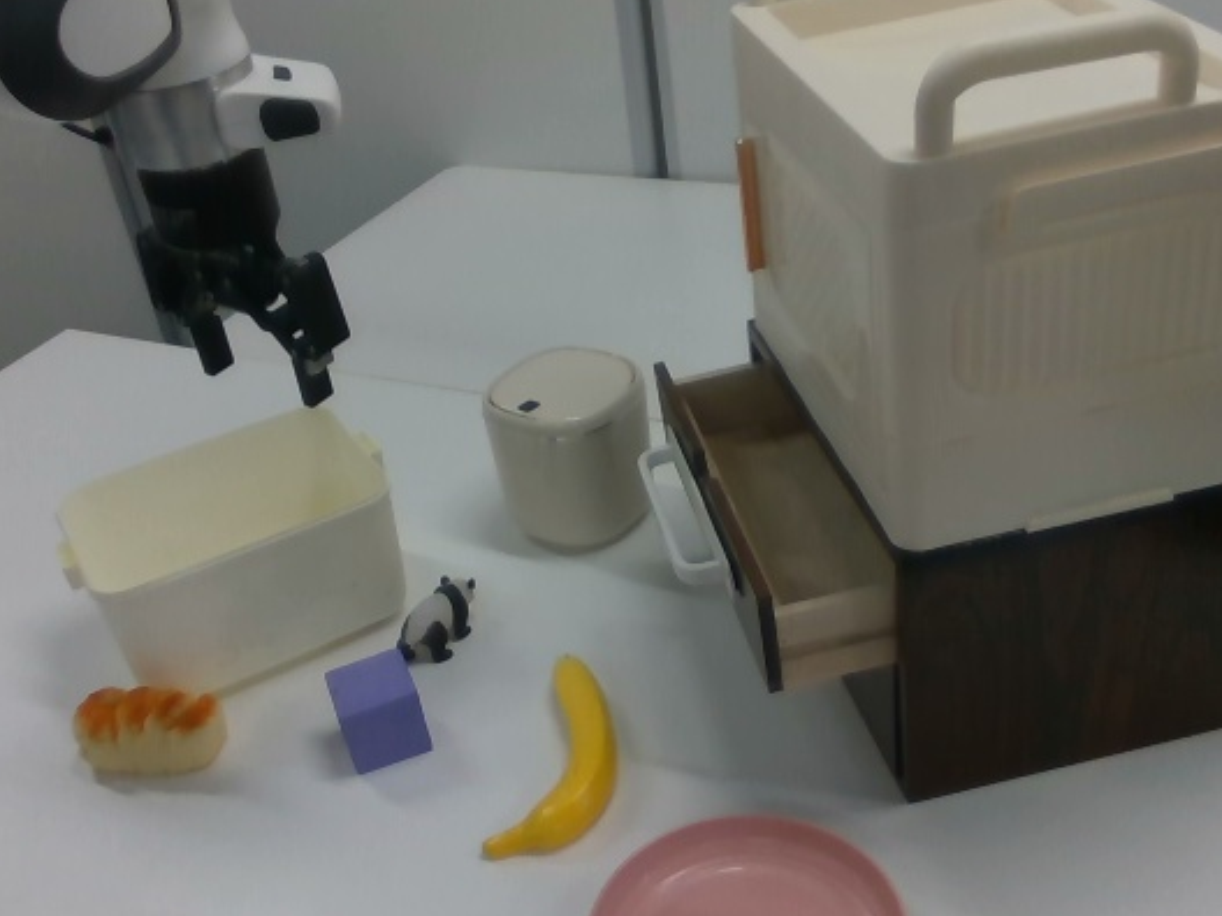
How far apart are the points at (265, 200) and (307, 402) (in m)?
0.131
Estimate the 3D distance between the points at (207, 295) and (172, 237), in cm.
6.6
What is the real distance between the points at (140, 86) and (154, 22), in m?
0.067
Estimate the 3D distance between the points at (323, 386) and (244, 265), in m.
0.091
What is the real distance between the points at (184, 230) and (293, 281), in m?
0.069
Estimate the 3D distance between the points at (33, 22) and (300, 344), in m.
0.257
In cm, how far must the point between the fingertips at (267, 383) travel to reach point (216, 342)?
4.8
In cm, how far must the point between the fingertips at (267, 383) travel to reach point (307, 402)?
4.9
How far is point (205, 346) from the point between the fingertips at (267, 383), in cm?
4.9
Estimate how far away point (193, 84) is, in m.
0.774
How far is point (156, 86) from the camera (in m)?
0.773
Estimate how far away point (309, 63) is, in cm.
84.3
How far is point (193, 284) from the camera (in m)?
0.882
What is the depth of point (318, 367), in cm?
89.1
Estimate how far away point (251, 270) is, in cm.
85.5
